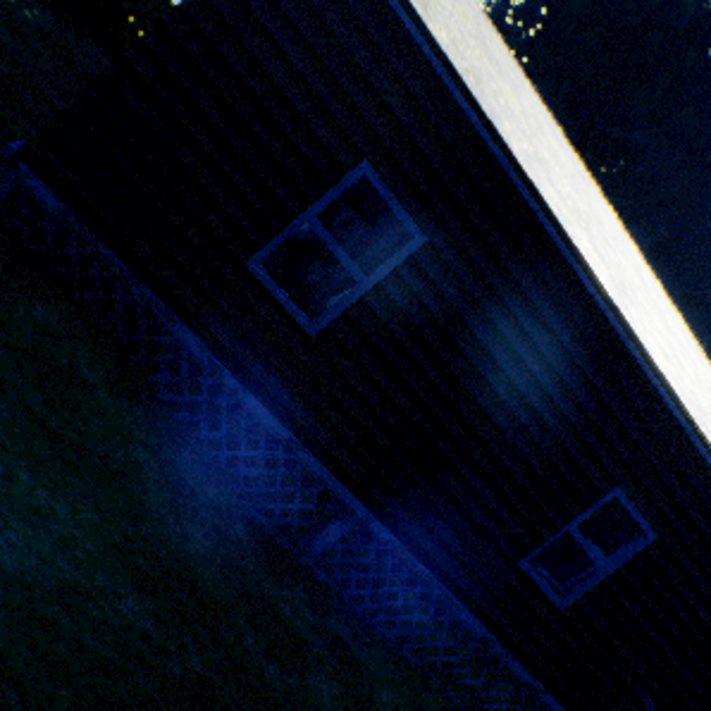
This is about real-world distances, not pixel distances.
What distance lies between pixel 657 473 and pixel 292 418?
4617mm

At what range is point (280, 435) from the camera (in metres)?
8.35

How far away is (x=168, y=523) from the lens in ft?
23.0

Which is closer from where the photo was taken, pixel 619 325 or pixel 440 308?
pixel 619 325

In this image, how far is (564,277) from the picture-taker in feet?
27.4

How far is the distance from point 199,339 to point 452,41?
378cm

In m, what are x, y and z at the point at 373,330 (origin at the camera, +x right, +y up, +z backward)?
(0.21, 0.25, -8.24)

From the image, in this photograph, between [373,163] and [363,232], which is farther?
[363,232]

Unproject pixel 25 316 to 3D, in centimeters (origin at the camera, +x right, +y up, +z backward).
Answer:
(-291, 32, -698)

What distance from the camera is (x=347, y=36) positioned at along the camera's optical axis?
734 cm

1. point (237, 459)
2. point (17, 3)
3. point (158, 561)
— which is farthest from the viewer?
point (17, 3)

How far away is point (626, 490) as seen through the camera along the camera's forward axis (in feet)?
30.5

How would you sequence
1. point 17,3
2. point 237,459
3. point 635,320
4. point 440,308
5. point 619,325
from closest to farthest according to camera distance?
point 619,325
point 635,320
point 440,308
point 237,459
point 17,3

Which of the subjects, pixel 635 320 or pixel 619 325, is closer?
pixel 619 325

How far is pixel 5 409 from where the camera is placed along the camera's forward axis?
620 centimetres

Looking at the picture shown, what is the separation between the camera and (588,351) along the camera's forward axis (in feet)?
28.4

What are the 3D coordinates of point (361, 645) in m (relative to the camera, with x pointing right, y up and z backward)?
(0.09, -3.44, -8.82)

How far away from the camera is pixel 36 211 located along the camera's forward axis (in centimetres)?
755

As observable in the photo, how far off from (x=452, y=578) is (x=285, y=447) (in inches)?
109

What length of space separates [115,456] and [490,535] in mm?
4638

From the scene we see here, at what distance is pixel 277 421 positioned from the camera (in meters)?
8.35

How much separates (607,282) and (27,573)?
5.58 meters

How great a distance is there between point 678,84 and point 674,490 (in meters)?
30.3
